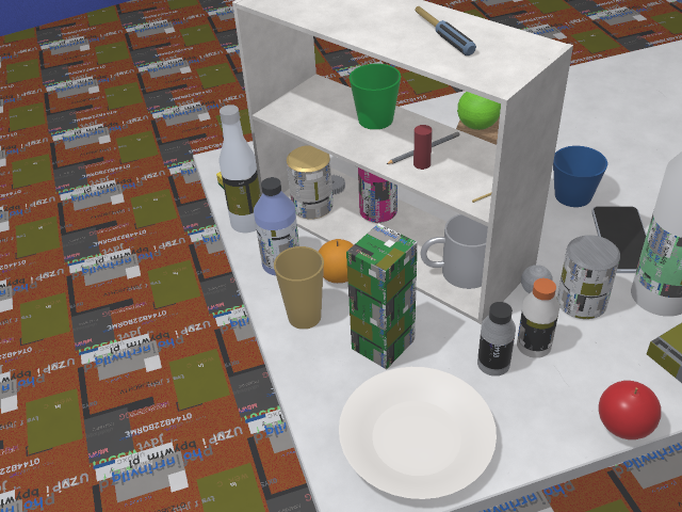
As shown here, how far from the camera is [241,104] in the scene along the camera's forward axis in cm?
287.5

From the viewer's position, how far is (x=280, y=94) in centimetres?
131.8

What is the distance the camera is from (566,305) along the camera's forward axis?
46.92 inches

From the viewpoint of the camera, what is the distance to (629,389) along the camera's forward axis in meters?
1.014

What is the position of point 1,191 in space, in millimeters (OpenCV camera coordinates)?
(-1109, -211, 2558)

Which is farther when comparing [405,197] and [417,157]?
[405,197]

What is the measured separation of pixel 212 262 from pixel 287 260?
3.687 feet

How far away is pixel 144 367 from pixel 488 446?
119.2 centimetres

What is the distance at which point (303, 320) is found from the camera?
1.189 metres

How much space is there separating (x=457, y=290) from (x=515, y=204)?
0.202 meters

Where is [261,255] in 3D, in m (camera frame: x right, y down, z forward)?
(-0.129, -0.001, 1.283)

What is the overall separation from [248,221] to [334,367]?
33.9 centimetres

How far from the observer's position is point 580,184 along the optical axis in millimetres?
1336

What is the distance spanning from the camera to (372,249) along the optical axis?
1038 mm

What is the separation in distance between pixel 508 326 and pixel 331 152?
14.65 inches

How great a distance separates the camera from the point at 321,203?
1359 mm

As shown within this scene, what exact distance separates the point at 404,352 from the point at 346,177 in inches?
16.68

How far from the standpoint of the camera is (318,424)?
1.079 metres

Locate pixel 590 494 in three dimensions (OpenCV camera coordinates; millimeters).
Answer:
(528, 504, 1686)
